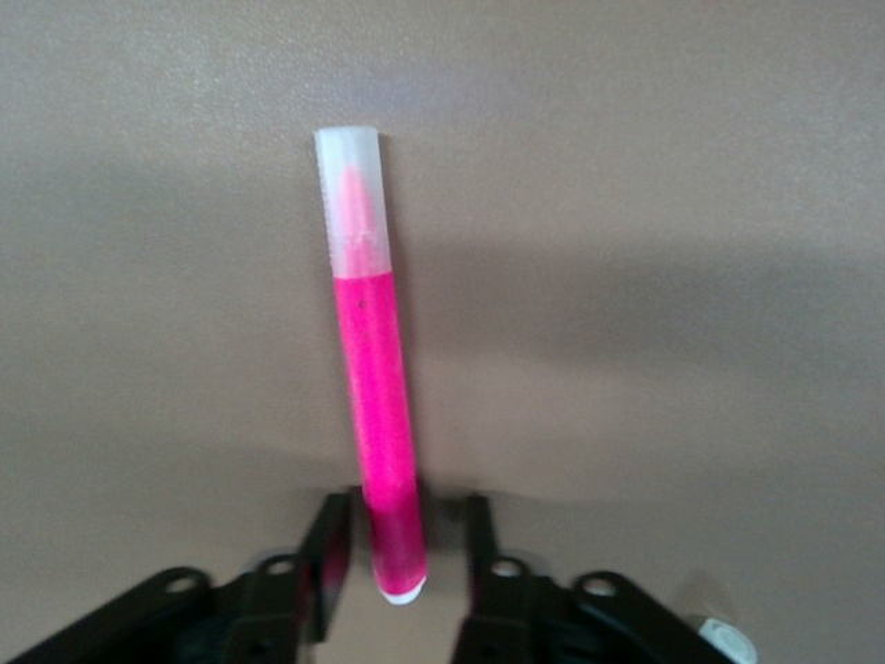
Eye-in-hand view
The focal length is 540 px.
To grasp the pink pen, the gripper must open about 0.6 inches.
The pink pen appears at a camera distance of 5.0 inches.
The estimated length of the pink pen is 5.1 inches.
